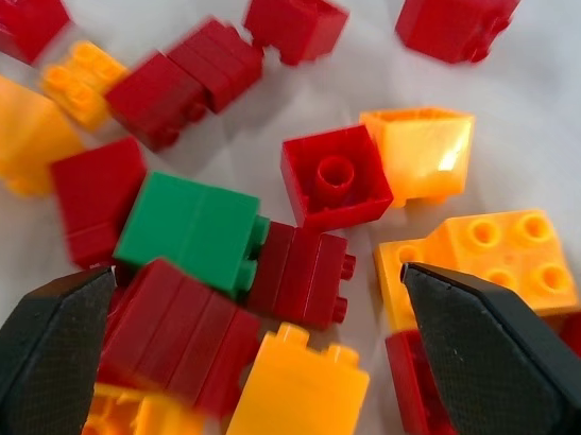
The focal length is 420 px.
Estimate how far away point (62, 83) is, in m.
0.17
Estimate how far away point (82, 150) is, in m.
0.16
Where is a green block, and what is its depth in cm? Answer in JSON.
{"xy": [208, 228], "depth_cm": 12.9}
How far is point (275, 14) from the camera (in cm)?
16.2
